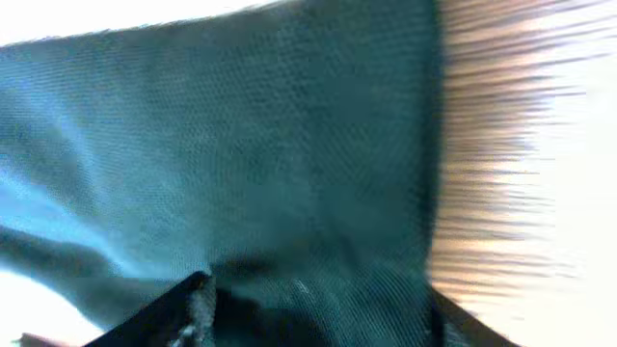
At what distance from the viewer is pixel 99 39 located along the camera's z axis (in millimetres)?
82

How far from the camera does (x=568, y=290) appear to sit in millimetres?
74

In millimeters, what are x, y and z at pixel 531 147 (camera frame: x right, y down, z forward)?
(44, -5, 60)

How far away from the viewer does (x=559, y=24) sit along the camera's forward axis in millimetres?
49

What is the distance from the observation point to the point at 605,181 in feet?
0.192

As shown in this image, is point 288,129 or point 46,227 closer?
point 288,129

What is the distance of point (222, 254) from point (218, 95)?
0.160ft

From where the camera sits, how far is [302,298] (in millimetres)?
90

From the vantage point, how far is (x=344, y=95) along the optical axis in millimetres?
62

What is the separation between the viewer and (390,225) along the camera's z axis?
0.240 feet

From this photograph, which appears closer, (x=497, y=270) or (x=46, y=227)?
(x=497, y=270)

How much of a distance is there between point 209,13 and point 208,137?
0.028 meters

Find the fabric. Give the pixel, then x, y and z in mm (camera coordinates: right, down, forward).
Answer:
(288, 165), at (-4, -2, 72)

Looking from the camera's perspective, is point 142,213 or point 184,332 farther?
point 142,213

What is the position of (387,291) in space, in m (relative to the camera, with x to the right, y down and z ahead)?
(0.021, 0.030, 0.079)

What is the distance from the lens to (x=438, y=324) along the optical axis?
0.227 ft

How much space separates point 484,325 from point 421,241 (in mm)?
21

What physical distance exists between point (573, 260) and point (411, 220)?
0.037 m
